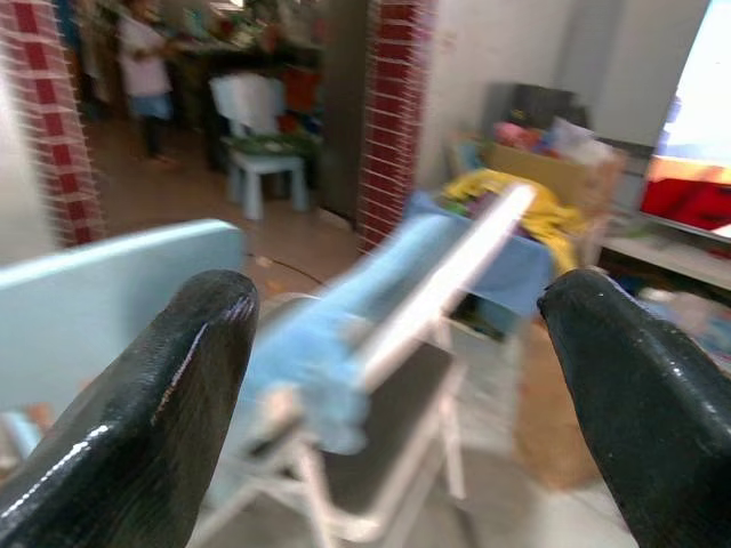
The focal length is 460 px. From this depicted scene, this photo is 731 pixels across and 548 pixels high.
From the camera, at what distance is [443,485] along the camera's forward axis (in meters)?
0.966

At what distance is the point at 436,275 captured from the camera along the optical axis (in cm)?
38.7

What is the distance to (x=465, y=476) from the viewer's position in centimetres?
98.9

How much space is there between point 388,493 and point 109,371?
565 mm

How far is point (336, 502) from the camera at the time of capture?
531mm

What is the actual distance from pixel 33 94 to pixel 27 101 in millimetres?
15

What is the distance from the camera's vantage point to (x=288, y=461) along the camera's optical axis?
0.477 m

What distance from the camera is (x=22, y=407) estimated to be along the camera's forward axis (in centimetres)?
57.0

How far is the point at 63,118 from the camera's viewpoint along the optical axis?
2.547ft

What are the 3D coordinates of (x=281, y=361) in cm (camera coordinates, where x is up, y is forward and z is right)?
(-8.0, 40.2, -7.3)

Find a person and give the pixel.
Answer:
(143, 58)

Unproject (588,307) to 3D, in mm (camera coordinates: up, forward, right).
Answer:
(-7, 84, 41)

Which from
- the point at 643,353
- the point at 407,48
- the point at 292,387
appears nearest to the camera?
the point at 643,353

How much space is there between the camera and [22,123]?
76.0 centimetres

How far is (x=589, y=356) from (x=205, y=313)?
0.068 m

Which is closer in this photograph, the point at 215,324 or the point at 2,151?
the point at 215,324

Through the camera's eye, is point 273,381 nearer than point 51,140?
Yes

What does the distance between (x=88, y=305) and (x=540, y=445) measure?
855 mm
